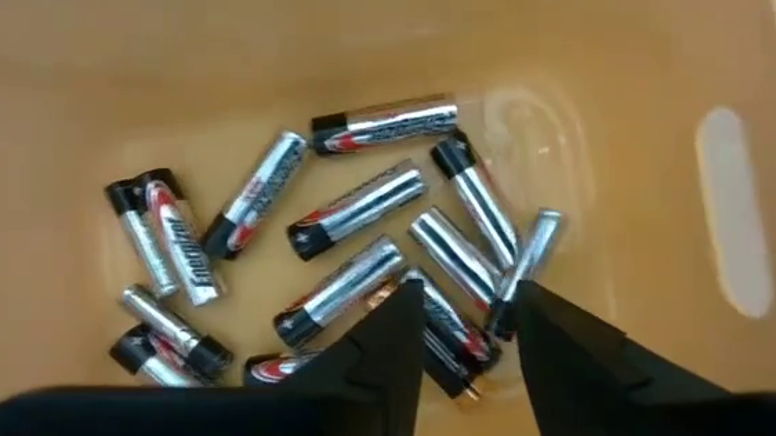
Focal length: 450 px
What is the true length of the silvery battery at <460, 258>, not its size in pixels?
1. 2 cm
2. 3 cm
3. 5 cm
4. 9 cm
2.
